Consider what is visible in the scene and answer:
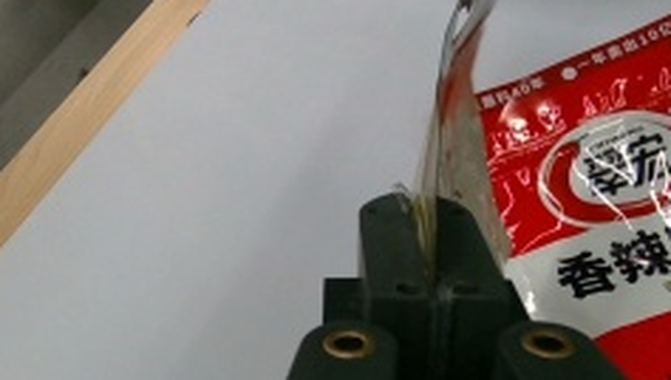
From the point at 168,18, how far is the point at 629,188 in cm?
42.4

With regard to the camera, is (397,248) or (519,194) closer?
(397,248)

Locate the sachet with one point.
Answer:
[471, 41]

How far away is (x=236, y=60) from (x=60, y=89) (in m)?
1.27

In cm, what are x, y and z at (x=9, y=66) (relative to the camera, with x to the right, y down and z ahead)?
(-88.7, -33.5, 169.5)

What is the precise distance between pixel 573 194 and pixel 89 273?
11.57 inches

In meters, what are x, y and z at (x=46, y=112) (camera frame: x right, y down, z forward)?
(-0.714, -0.192, 1.536)

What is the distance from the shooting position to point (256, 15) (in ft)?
1.64

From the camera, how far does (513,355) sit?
0.07 m

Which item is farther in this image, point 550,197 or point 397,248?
point 550,197

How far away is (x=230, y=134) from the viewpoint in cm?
42.8

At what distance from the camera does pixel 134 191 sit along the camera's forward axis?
0.42m

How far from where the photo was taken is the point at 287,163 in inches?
15.71

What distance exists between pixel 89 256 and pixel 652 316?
0.33m

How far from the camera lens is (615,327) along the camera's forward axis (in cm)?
27.1

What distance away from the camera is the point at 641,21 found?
0.39 meters

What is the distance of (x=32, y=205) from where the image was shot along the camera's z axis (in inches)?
18.39

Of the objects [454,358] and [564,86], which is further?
[564,86]
